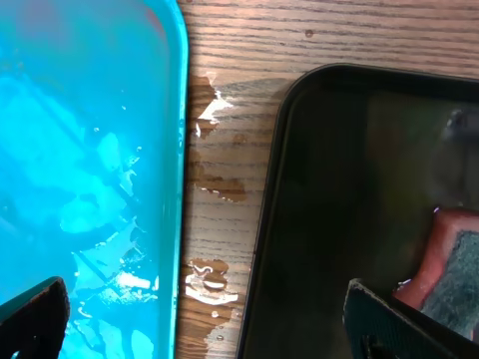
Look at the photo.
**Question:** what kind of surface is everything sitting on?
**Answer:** a wet, wood-grain surface

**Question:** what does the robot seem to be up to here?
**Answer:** probably washing or wiping something

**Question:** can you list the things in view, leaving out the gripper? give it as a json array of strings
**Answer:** ["blue container of liquid", "black tray", "red and grey sponge-like item", "wood-grain surface", "spilled liquid"]

**Question:** From the camera, how far is the black tray @ (337, 200)?
**Answer:** Roughly 7.4 inches

**Question:** If the gripper moves 1.1 inches in the direction it points, is it still short of the sponge @ (472, 269), or not?
**Answer:** Yes

